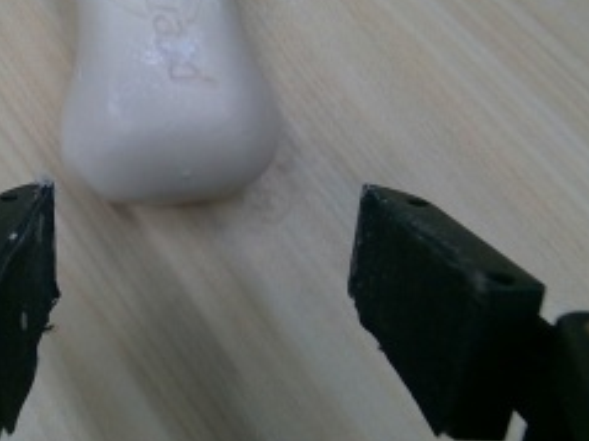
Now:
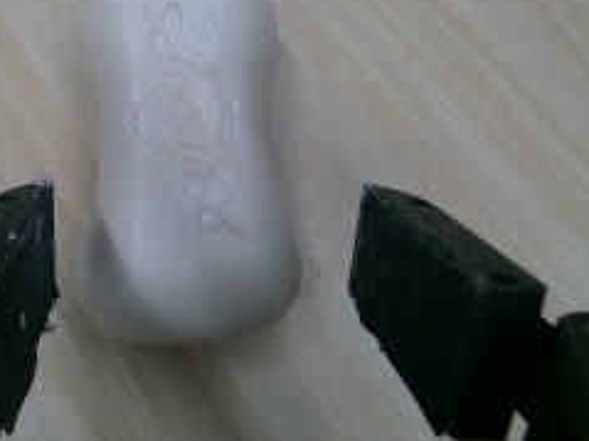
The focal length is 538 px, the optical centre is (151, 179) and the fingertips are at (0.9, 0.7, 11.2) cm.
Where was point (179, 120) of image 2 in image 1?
out of view
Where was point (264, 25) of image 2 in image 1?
out of view
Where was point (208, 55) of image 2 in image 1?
out of view
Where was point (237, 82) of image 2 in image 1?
out of view
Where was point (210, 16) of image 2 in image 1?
out of view
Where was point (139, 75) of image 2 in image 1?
out of view
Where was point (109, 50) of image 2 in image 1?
out of view
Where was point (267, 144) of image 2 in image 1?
[237, 10]
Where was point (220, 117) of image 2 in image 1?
out of view
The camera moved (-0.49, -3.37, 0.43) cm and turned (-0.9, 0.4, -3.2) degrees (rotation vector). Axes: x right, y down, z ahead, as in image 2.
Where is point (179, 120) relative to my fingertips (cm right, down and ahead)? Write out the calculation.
In image 1: out of view, so can't triangulate
Depth: about 11.7 cm
Right of the camera = (x - centre x) * depth / focal length = (179 - 151) * 11.7 / 538 = 0.6 cm
Down from the camera = (y - centre y) * depth / focal length = (120 - 179) * 11.7 / 538 = -1.3 cm
From the fingertips = (right, down, depth) - fingertips = (0.6, -1.3, 11.7) - (0.9, 0.7, 11.2) = (-0.3, -2.0, 0.5) cm
Between the fingers? maybe
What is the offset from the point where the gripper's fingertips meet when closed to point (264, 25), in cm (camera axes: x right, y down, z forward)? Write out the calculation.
In image 1: out of view, so can't triangulate
Depth: about 12.9 cm
Right of the camera = (x - centre x) * depth / focal length = (264 - 151) * 12.9 / 538 = 2.7 cm
Down from the camera = (y - centre y) * depth / focal length = (25 - 179) * 12.9 / 538 = -3.7 cm
From the fingertips = (right, down, depth) - fingertips = (2.7, -3.7, 12.9) - (0.9, 0.7, 11.2) = (1.8, -4.4, 1.7) cm
Between the fingers? no
